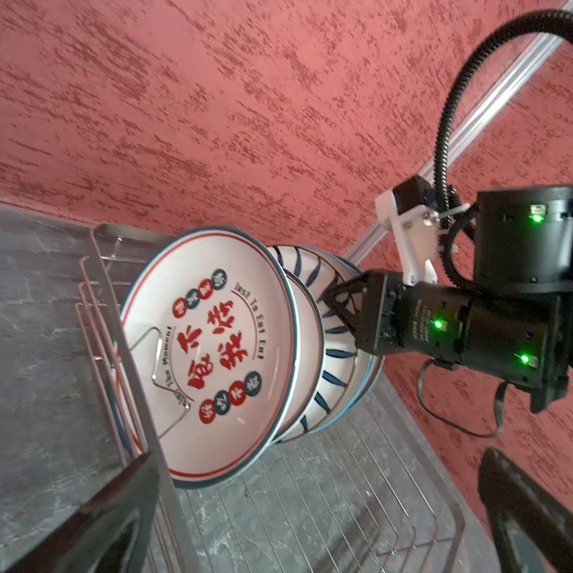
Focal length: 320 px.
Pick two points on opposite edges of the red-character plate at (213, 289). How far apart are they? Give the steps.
Actual span: about 19.2 cm
Edge pixels: (184, 235), (254, 459)
Apparent span = sqrt((254 - 184)^2 + (459 - 235)^2) = 235 px
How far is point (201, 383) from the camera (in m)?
0.280
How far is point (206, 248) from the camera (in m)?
0.297
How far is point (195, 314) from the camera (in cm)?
29.8
